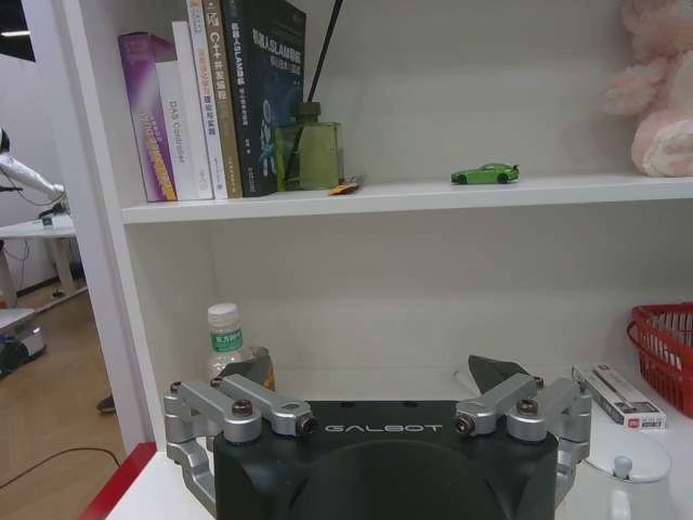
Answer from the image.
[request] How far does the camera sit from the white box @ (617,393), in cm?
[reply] About 63.3 centimeters
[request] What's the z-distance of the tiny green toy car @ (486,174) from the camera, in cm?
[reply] About 52.4 centimeters
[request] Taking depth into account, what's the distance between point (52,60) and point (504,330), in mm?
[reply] About 894 millimeters
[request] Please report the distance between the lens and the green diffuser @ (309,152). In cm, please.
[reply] About 58.1 centimeters
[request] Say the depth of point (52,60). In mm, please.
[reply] About 702 millimeters
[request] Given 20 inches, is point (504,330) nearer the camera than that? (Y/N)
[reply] N
